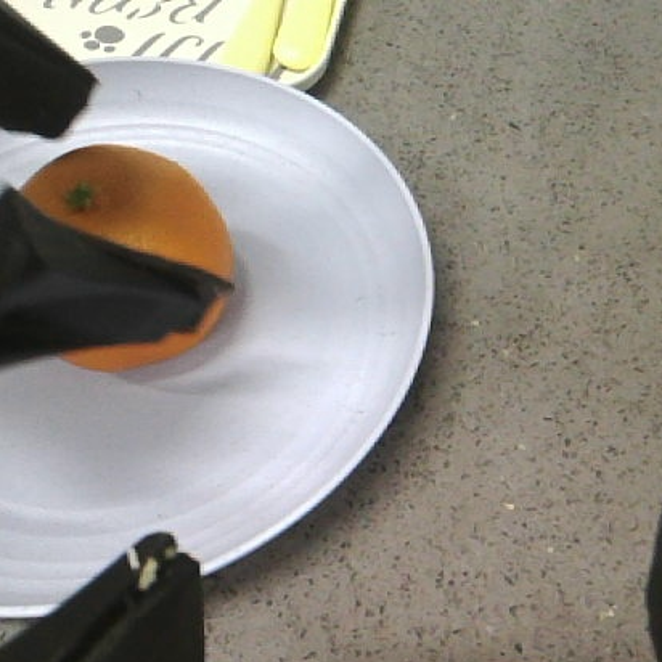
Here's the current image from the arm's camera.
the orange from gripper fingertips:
172 mm
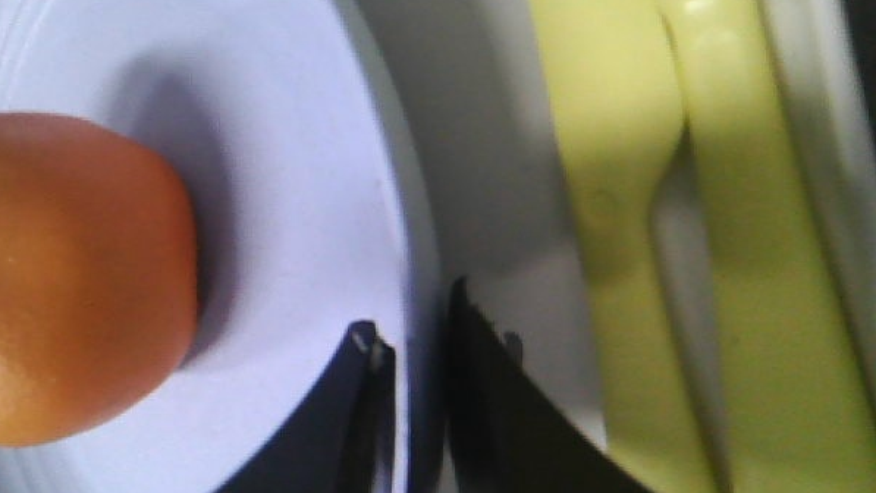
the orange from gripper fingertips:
68 mm
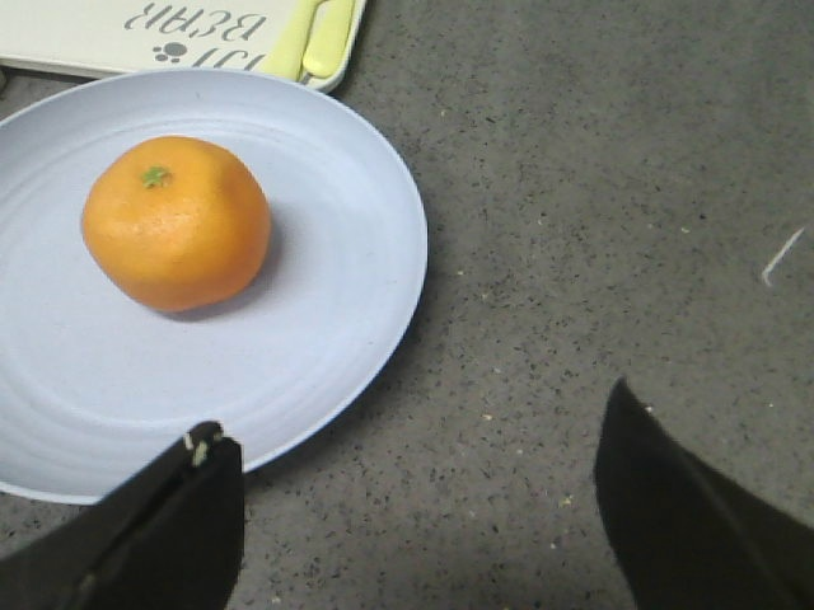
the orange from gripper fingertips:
161 mm
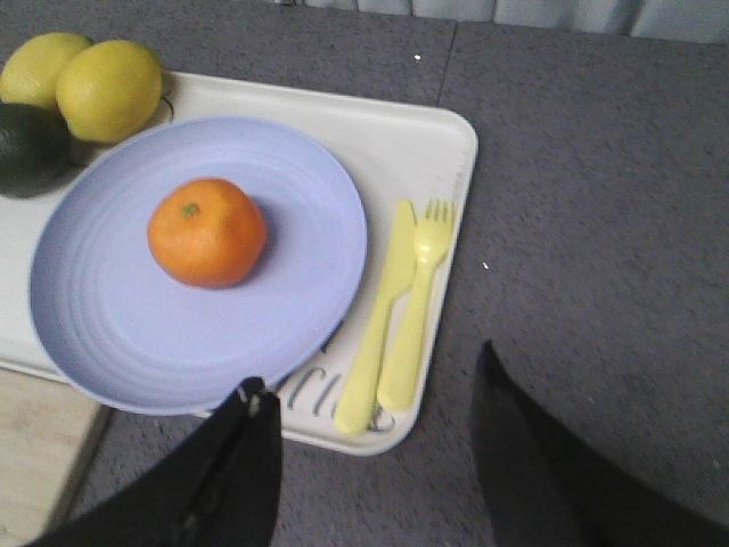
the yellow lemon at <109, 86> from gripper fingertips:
371 mm
